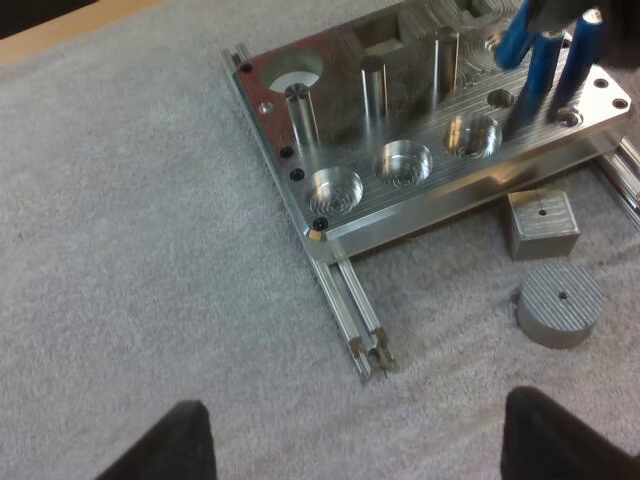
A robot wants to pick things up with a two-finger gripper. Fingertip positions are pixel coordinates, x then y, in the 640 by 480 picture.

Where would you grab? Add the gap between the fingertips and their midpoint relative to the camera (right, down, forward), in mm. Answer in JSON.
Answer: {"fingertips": [[494, 241], [579, 224]], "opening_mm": 61, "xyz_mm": [145, -13, 434]}

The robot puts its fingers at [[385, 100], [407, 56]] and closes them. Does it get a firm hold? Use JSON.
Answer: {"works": false, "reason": "misses"}

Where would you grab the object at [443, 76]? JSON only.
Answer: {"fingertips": [[417, 68], [471, 69]]}

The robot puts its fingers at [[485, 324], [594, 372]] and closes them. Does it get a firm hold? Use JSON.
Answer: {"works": false, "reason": "slips"}

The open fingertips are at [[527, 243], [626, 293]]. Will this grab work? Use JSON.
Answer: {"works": false, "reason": "slips"}

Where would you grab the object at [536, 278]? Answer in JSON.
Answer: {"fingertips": [[504, 288], [609, 334]]}

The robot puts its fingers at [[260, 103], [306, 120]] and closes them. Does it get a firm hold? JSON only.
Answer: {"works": false, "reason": "finger_hits_object"}

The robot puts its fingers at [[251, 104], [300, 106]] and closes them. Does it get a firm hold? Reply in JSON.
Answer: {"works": false, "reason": "finger_hits_object"}

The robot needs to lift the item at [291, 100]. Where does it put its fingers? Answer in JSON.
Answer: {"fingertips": [[277, 129], [330, 116]]}

